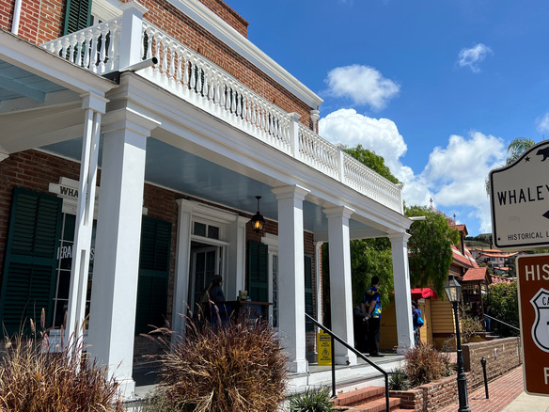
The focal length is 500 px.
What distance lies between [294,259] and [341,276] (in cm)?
206

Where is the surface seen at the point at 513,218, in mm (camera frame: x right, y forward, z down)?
(1221, 2503, 65)

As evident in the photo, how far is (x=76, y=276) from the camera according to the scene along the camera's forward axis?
532 centimetres

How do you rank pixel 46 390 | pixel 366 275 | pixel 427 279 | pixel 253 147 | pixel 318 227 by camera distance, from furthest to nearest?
pixel 427 279
pixel 366 275
pixel 318 227
pixel 253 147
pixel 46 390

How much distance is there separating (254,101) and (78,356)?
5.54m

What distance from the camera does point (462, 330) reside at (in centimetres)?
1785

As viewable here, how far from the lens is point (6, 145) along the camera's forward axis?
7.20 meters

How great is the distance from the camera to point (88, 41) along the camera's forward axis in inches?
259

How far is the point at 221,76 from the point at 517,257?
6.30m

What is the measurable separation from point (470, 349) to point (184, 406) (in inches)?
378

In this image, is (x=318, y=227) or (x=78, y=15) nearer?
(x=78, y=15)

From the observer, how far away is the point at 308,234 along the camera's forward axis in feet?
50.3

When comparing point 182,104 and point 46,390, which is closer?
point 46,390

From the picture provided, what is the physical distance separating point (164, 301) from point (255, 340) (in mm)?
4718

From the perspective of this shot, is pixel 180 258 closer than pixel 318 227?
Yes

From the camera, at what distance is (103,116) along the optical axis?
6259 mm

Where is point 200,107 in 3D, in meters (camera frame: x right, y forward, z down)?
(-1.07, 7.36, -1.43)

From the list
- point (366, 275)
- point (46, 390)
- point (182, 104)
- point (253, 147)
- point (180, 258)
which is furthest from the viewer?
point (366, 275)

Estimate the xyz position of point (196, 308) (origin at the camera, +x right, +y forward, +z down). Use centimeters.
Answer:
(-162, 1062, 214)

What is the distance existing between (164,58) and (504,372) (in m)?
15.5

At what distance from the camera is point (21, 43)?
5.16m

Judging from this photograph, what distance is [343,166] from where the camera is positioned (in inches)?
448

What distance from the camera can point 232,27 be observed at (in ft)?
43.0
